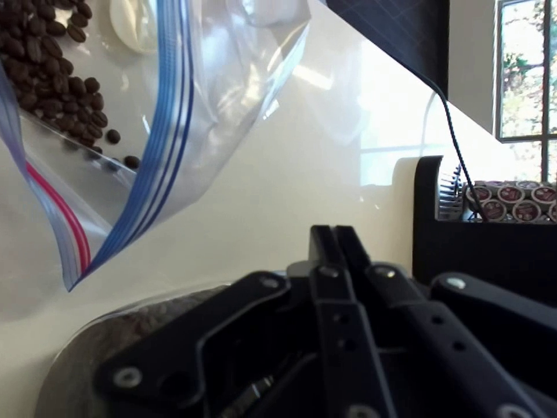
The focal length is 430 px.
For the spot at x=133, y=355 versus the spot at x=14, y=170, closer to the camera is the spot at x=133, y=355.
For the spot at x=88, y=57 versus the spot at x=134, y=338, closer to the camera is the spot at x=134, y=338.
For the spot at x=529, y=46 versus the spot at x=266, y=97, closer to the camera is the spot at x=266, y=97.
The distance between the camera and the spot at x=25, y=185 comes out to 216 millimetres.
The distance separating the spot at x=529, y=46 and the spot at x=133, y=355 is roughly 4728 millimetres.
